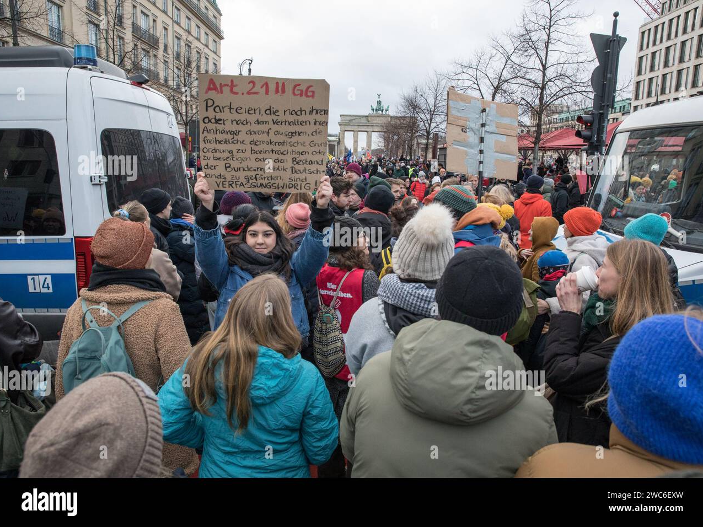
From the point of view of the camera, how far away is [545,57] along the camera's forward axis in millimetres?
16801

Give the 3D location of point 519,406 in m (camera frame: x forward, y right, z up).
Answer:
(1.63, 0.57, -0.49)

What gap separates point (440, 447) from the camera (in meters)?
1.58

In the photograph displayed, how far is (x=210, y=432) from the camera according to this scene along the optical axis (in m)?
2.18

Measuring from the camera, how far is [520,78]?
1743cm

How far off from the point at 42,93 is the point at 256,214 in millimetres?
2470

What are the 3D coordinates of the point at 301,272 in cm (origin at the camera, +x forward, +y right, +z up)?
(345, -36, -7)

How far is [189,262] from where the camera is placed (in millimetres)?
4725

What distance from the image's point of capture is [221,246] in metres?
3.22

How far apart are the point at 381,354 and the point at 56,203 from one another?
377 cm

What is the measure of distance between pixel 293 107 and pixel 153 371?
2.01m

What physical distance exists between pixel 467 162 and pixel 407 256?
3.55 m

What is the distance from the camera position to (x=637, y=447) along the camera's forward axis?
4.38 feet

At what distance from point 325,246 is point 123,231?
48.5 inches

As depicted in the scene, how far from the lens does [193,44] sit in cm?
5650

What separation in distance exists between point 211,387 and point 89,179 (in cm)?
311

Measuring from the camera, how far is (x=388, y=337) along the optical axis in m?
2.43

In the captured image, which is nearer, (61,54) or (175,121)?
(61,54)

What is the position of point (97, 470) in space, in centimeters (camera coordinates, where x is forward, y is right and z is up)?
(105, -56, -45)
